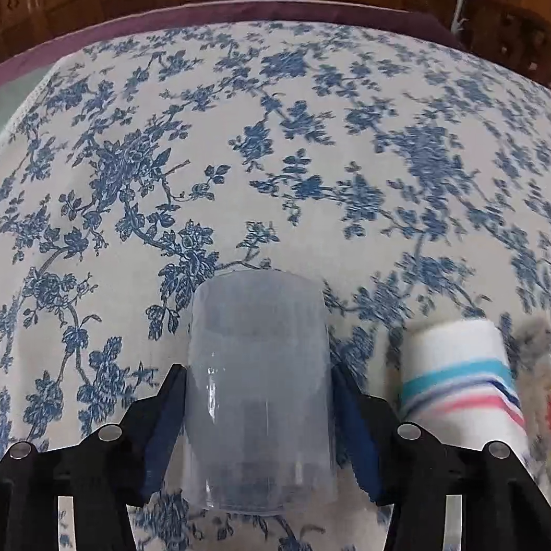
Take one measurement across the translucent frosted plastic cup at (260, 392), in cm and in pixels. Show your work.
Actual size ≈ 5.0 cm
Opposite edges: (186, 396), (331, 389)
Size in pixels = √((331 - 186)² + (396 - 389)²) = 145 px
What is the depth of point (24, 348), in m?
0.155
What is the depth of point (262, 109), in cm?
23.1
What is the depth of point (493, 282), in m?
0.169
